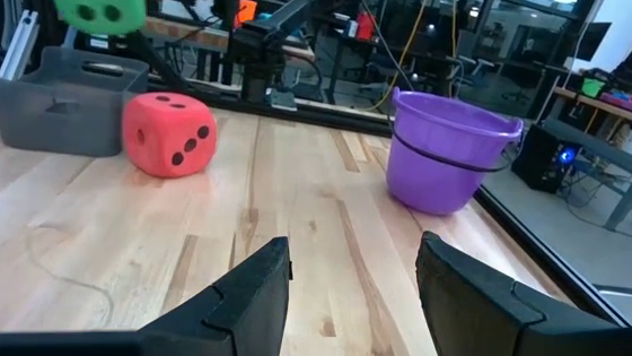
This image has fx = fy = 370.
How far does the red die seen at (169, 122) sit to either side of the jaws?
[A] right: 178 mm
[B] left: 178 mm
B
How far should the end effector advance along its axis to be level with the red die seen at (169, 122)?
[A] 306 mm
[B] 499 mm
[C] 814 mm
A
